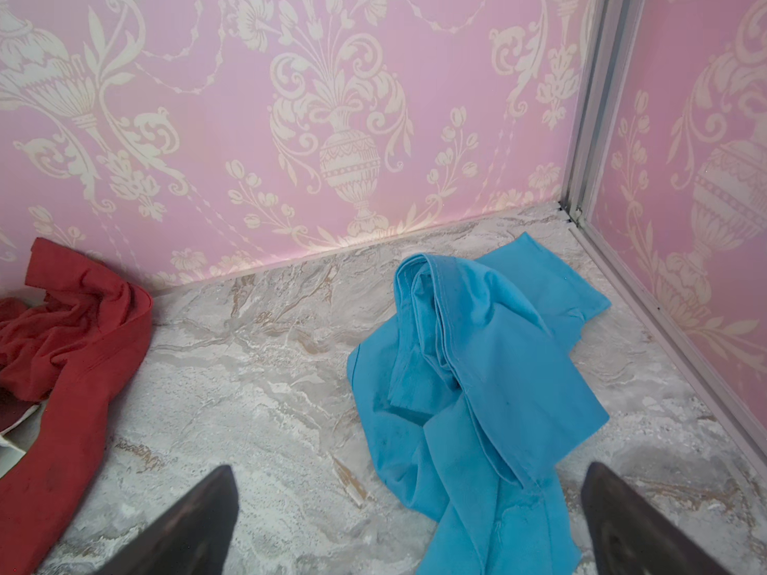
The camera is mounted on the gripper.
The lateral move that lines the hand up with the cloth located at <478, 404> is 6 cm right.
Depth-wise, along the approach, the cloth located at <478, 404> lies in front of the fingers by 13 cm.
